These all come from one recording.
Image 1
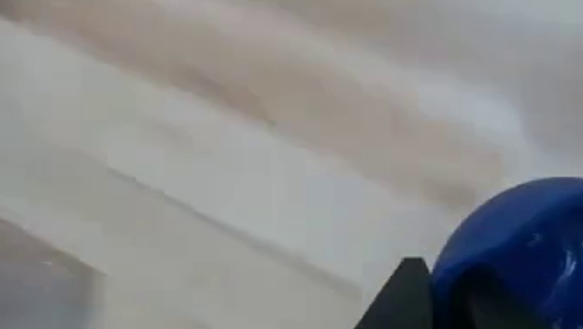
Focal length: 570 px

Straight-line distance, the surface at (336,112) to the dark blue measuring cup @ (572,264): 11.9cm.
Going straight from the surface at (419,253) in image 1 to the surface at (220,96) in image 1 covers 10.1cm.
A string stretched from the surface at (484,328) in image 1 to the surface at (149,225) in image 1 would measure 19.0cm.
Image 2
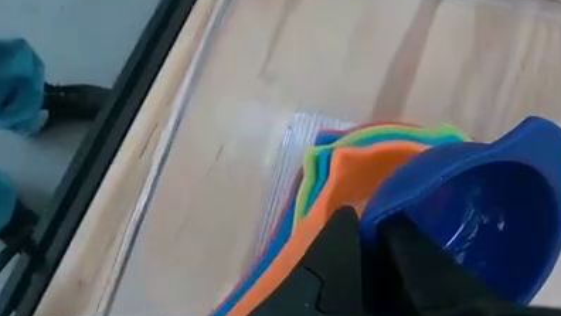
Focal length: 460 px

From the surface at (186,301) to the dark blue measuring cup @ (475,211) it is 16.3cm.
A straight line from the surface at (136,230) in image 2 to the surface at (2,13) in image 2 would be 116.2cm long.
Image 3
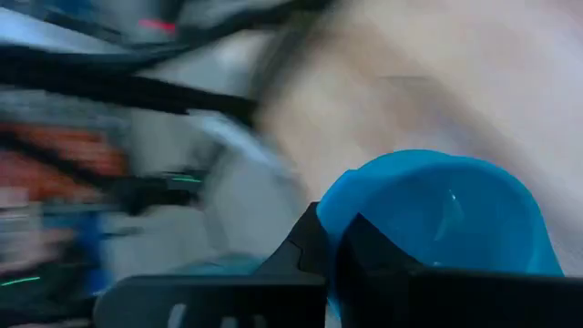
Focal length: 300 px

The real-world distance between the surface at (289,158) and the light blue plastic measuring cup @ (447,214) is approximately 33.1cm.
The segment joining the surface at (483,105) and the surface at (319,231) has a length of 26.1cm.
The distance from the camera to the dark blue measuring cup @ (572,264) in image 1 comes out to 11.9cm.
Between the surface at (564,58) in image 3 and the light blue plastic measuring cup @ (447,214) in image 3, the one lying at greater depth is the surface at (564,58) in image 3.
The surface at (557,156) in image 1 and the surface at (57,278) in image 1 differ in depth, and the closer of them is the surface at (557,156) in image 1.
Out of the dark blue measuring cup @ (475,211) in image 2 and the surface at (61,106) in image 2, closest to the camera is the dark blue measuring cup @ (475,211) in image 2.
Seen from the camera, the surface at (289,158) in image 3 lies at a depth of 43.8cm.
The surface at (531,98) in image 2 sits 25.2cm from the camera.
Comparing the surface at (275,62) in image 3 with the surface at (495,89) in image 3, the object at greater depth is the surface at (275,62) in image 3.
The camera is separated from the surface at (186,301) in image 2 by 23.8cm.
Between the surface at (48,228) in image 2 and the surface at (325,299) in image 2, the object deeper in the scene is the surface at (48,228) in image 2.
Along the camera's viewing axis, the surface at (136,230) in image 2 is 25.4cm out.
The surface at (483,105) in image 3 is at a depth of 26.9cm.
